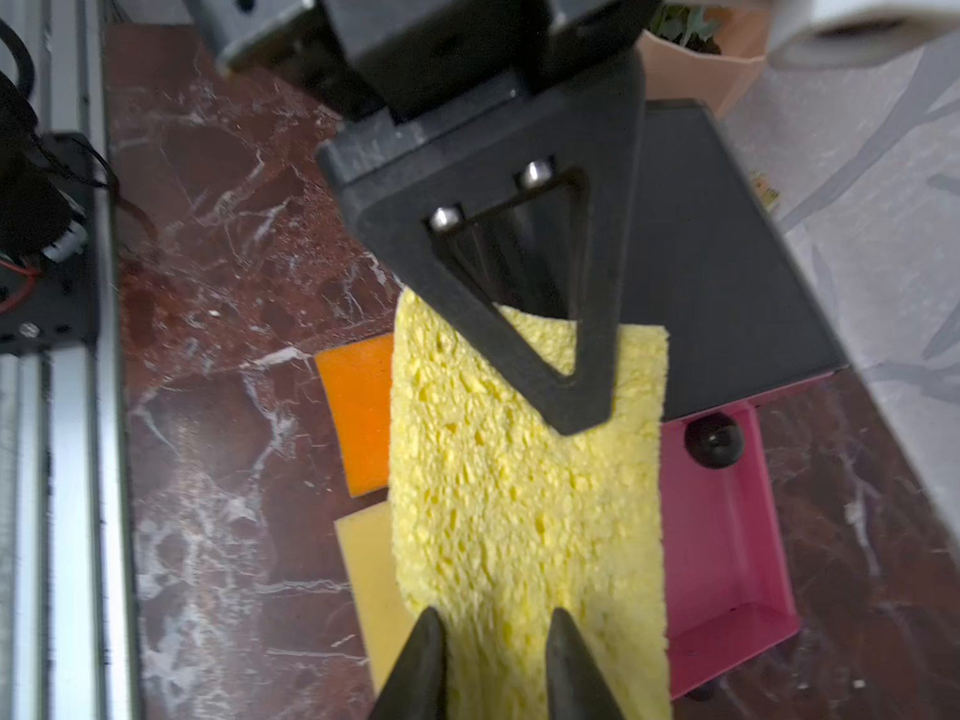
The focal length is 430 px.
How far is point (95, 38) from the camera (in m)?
0.436
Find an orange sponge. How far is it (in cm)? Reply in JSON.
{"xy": [354, 367], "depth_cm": 35.4}
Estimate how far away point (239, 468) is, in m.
0.331
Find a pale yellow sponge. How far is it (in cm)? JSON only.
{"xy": [524, 511], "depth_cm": 10.4}
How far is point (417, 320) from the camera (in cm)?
11.3
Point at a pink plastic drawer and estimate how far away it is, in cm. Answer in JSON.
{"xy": [731, 614], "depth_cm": 33.8}
